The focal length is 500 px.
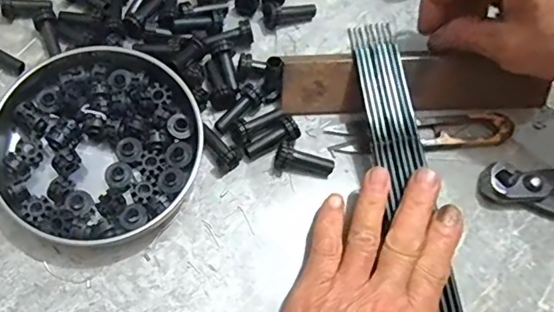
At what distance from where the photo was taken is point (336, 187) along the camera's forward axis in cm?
34.9

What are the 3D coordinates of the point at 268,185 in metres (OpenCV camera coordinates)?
(-0.008, 0.021, 0.342)

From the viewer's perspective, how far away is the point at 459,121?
1.251 feet

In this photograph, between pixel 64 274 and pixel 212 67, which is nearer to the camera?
pixel 64 274

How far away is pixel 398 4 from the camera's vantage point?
0.423 m

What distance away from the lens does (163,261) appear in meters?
0.307

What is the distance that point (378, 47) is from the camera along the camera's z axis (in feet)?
1.174

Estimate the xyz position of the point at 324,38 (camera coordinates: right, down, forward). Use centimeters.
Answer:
(3.1, -8.7, 40.3)

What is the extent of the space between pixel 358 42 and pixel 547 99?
142 mm

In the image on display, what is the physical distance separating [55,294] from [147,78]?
16.0 cm

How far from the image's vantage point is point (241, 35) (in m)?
0.377

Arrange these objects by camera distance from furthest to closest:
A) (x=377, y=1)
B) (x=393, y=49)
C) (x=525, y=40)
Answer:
(x=377, y=1), (x=393, y=49), (x=525, y=40)

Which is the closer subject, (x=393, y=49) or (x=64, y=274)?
(x=64, y=274)

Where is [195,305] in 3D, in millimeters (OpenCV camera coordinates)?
(-51, 93, 299)

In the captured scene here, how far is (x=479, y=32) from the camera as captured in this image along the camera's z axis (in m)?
0.344

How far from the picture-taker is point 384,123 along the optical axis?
346 mm

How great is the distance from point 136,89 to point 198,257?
0.408 feet

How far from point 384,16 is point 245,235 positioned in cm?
20.9

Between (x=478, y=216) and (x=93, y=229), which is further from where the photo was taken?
(x=478, y=216)

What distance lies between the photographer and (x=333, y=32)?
405mm

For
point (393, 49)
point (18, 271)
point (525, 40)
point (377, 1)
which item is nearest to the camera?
point (18, 271)

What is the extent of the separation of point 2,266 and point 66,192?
64 mm

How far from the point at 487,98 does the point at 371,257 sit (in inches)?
6.56
